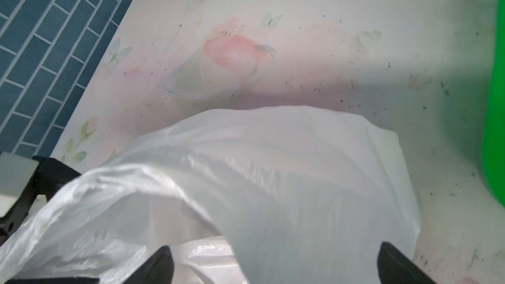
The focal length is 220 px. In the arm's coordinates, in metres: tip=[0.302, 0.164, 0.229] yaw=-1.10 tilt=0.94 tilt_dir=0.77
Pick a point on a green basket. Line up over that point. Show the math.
Green basket: at (498, 97)
Where the gripper would land: (332, 238)
Gap right in the image: about 0.164 m
Gap up in the image: about 0.106 m
Image right, in the arm's axes = (cos(yaw), sin(yaw)) = (cos(-1.10), sin(-1.10)) = (0.454, -0.891)
Image up, in the arm's axes = (-sin(yaw), cos(yaw)) = (0.891, 0.454)
Move = gap right * image right + gap up * image up = 0.164 * (0.454, -0.891) + 0.106 * (0.891, 0.454) = (0.169, -0.098) m
Target = tip + move = (0.302, 0.164) + (0.169, -0.098) = (0.471, 0.066) m
Length of the move = sqrt(0.169^2 + (-0.098)^2) = 0.195 m
Lined up to begin with (within 0.02 m)? 0.195 >= 0.02, so no
